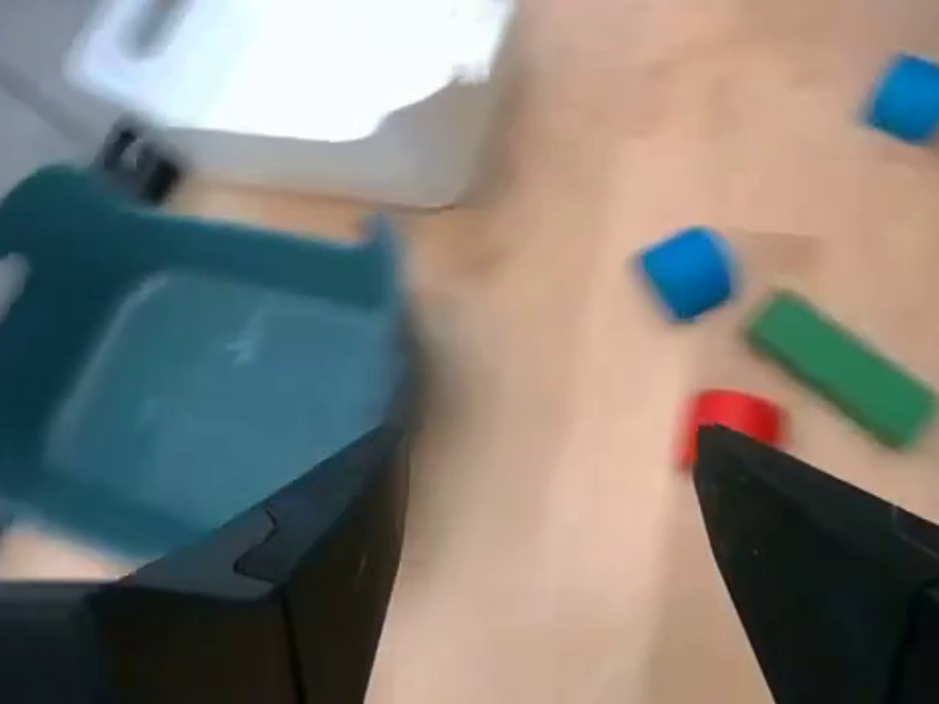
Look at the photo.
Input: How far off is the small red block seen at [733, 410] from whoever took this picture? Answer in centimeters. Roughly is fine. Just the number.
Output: 25
